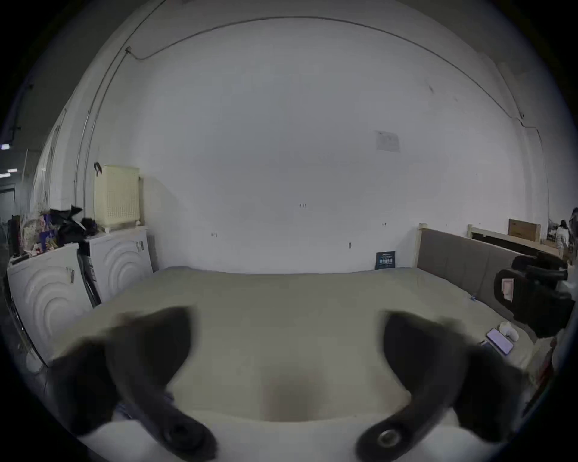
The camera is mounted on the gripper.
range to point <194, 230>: 117.3 cm
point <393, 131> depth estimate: 103.1 cm
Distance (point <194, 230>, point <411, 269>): 166.3 cm
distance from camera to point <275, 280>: 103.9 cm
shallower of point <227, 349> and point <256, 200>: Point <227, 349>
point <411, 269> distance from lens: 104.7 cm
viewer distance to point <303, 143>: 107.4 cm
